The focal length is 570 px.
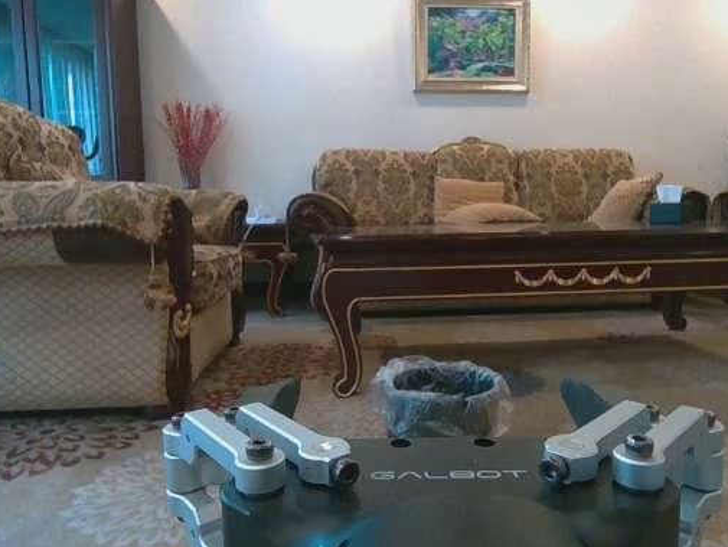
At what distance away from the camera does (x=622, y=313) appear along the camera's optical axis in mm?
2973

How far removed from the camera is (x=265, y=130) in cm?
380.2

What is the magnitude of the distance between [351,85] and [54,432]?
9.389 feet

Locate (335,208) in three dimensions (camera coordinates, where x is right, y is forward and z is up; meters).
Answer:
(-0.145, 2.937, 0.335)

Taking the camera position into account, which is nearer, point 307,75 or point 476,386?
point 476,386

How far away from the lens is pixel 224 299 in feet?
7.461

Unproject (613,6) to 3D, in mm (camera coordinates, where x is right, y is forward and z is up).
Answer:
(1717, 3740, 1839)

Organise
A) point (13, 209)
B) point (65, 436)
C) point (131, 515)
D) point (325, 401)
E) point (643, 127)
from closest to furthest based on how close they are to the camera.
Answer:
point (131, 515)
point (13, 209)
point (65, 436)
point (325, 401)
point (643, 127)

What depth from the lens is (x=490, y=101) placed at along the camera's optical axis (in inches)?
149.86

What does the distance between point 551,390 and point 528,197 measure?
2.000 meters

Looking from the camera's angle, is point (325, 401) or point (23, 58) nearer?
point (325, 401)

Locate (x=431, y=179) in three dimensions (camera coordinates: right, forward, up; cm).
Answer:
(43.1, 356.9, 59.4)

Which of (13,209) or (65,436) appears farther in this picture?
(65,436)

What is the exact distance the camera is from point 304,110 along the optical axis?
3.795 meters

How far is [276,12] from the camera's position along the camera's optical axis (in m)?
3.726

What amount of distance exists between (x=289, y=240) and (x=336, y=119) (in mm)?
1168

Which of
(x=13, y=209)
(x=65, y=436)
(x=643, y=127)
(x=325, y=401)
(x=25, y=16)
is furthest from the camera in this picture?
(x=643, y=127)

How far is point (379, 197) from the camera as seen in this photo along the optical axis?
3.538 metres

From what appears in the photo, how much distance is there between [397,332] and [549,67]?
2.298 metres

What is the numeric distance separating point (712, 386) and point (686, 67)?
293.3 centimetres

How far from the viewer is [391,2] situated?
3.727 meters

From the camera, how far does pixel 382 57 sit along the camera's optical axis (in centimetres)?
376.5

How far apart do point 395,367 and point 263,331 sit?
1.712m
